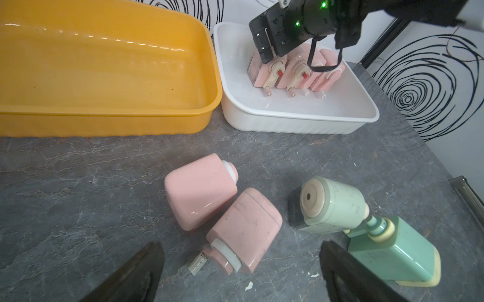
In the wrist view, the vertical jog that puts the tool tip in line with the yellow box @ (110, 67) is 8 cm up.
Getting the TCP in line with the white tray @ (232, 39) takes 2 cm to the left and 13 cm up.
The side offset from the fingertips to the yellow box works out to 23 cm to the left.
